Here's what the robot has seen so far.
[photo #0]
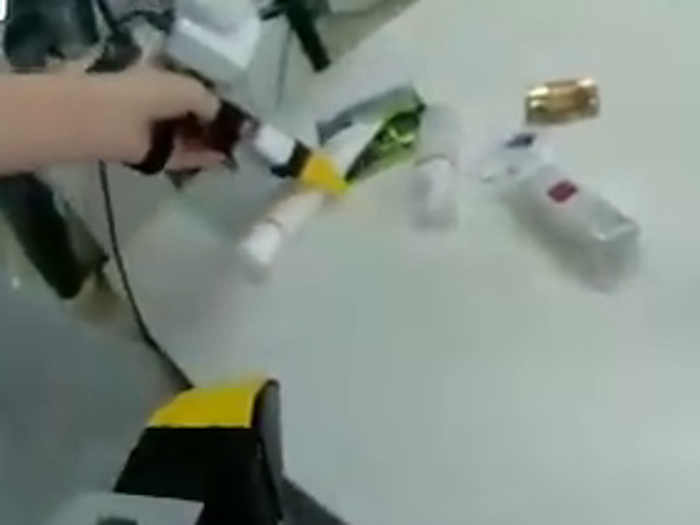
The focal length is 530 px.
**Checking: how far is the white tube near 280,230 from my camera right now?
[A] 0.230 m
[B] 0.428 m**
[B]

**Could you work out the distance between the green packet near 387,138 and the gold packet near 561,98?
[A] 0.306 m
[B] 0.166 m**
[B]

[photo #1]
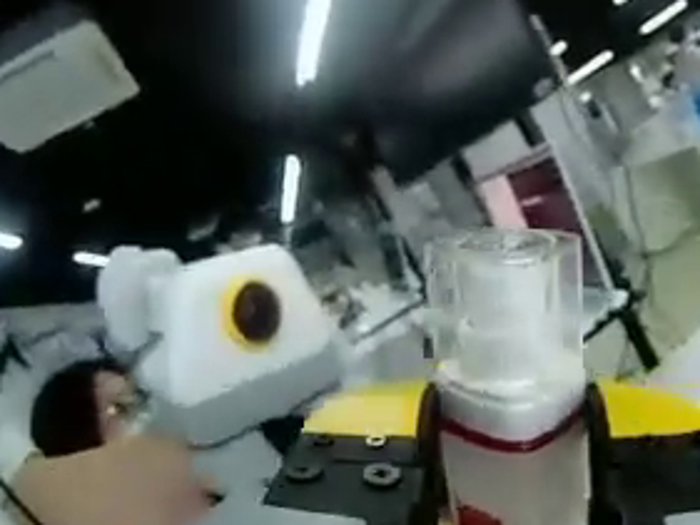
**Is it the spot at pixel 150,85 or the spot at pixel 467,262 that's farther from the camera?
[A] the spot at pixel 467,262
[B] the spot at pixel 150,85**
[B]

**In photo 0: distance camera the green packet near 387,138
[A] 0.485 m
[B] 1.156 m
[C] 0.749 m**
[A]

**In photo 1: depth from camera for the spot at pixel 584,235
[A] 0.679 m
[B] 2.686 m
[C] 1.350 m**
[A]

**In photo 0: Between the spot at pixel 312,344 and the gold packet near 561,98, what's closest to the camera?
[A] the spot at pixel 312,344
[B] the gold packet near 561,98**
[A]

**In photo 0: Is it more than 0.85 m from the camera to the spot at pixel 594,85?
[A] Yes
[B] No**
[B]

